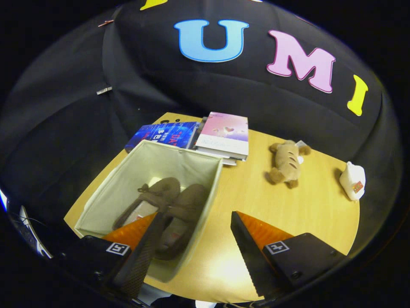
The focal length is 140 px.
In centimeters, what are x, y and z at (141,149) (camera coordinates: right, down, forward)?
(-14.7, -1.4, 30.3)

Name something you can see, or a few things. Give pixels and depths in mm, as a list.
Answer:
- blue book [163, 134]: 506 mm
- table [307, 213]: 319 mm
- brown plush toy [286, 163]: 408 mm
- pink book [223, 134]: 451 mm
- open pale fabric storage box [205, 194]: 324 mm

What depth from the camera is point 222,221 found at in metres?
0.326

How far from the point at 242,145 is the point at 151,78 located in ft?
2.211

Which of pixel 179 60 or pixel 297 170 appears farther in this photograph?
pixel 179 60

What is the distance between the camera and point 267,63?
437mm

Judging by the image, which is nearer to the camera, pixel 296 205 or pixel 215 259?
pixel 215 259

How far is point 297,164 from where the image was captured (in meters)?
0.405

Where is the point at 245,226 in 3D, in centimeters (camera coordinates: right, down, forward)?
(3.6, 7.2, 10.4)

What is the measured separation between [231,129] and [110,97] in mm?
779

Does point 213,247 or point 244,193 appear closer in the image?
point 213,247

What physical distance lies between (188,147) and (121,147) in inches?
25.73

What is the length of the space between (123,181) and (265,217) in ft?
1.253

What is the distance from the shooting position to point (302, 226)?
28.8 cm

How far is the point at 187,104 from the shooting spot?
736mm

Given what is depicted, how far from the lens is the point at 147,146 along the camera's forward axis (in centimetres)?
30.5

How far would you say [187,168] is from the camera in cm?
32.2

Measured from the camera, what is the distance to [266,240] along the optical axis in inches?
3.02
